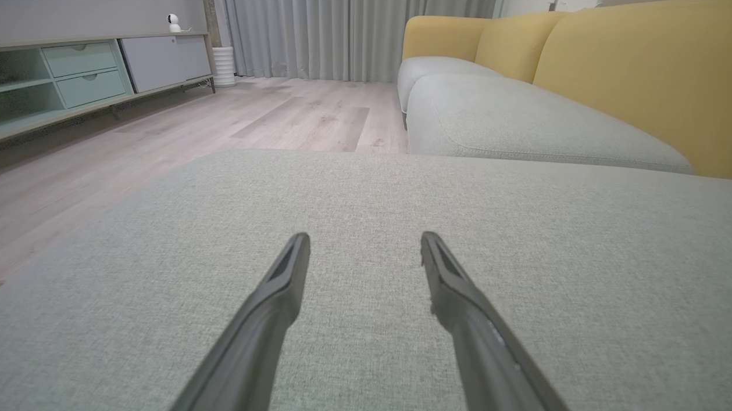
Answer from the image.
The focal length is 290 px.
farther from lens, pixel (566,37) or the low cabinet at (79,77): the low cabinet at (79,77)
pixel (288,52) depth from viewpoint: 3395mm
pixel (578,318)–the low cabinet at (79,77) distance: 2175mm
depth at pixel (334,375): 146mm
